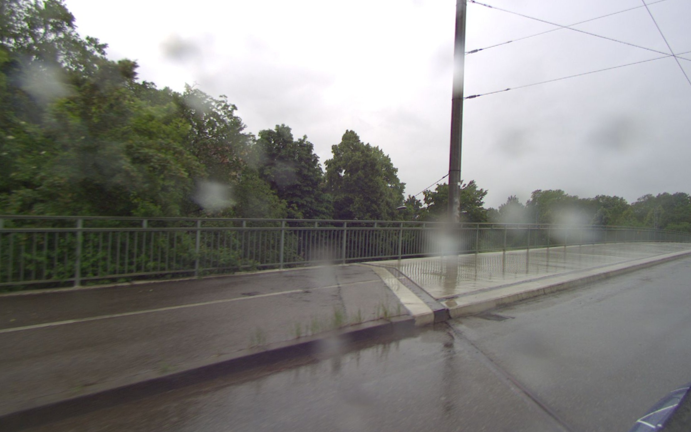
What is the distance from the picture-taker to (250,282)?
7831 millimetres

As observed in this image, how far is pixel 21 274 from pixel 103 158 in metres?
2.45

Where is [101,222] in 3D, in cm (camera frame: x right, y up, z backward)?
(-447, -12, -731)

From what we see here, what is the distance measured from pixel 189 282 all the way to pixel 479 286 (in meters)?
5.80

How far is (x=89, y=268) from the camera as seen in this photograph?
706cm

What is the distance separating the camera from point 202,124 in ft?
48.2

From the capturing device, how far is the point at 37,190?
736 centimetres

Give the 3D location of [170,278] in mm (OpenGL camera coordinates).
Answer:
(-3467, -1198, -7986)

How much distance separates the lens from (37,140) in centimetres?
911

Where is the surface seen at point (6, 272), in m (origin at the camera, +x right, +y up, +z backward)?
(-5.53, -0.89, -6.40)

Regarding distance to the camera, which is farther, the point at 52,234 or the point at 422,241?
the point at 422,241

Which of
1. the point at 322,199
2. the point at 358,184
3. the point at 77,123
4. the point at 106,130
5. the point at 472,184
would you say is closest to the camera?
the point at 77,123

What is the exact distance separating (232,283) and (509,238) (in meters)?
14.0

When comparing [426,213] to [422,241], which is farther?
[426,213]

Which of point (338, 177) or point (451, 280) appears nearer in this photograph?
point (451, 280)

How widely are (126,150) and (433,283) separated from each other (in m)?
6.93

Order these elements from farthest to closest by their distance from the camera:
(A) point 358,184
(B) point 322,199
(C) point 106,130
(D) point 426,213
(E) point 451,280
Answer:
(D) point 426,213, (A) point 358,184, (B) point 322,199, (E) point 451,280, (C) point 106,130

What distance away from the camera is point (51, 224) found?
7082mm

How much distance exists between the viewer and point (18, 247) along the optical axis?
6.52 metres

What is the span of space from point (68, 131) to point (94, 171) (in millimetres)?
1125

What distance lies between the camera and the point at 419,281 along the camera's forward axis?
8.75 m

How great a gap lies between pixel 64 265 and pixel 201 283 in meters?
2.36

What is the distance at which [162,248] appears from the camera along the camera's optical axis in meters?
8.28
